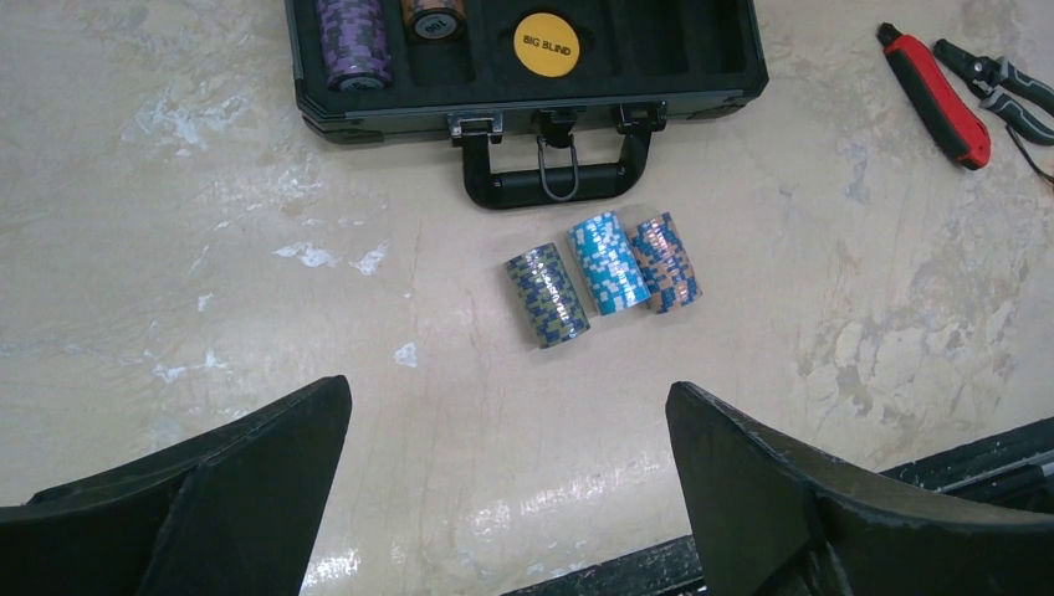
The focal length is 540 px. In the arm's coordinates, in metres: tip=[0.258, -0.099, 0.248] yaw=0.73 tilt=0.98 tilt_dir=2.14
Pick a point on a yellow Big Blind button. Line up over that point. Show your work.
Yellow Big Blind button: pixel (547, 44)
Where the gripper would land: (441, 374)
Gap right in the picture: about 0.063 m
Gap up in the picture: about 0.232 m
Picture right, in the arm's axes = (cos(yaw), sin(yaw)) = (cos(0.73), sin(0.73)) = (0.745, 0.667)
Picture up, in the arm's axes = (-sin(yaw), cos(yaw)) = (-0.667, 0.745)
Move = gap right * picture right + gap up * picture up = 0.063 * (0.745, 0.667) + 0.232 * (-0.667, 0.745) = (-0.108, 0.215) m
Target = tip + move = (0.258, -0.099) + (-0.108, 0.215) = (0.150, 0.116) m
Length of the move = sqrt((-0.108)^2 + 0.215^2) = 0.241 m
Lined up before moving (within 0.02 m)? 0.241 >= 0.02, so no
